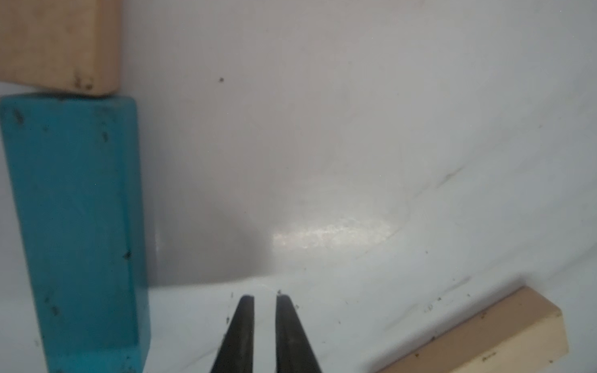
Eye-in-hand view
From the viewpoint of this photo, the pale plain wooden bar at (42, 3) is 5.3 cm away.
The real-world distance between the teal-blue painted wooden bar at (74, 237) and the pale plain wooden bar at (42, 3) is approximately 5.8 cm.
The straight-line distance between the point at (71, 179) and the point at (392, 170) is 10.4 cm.
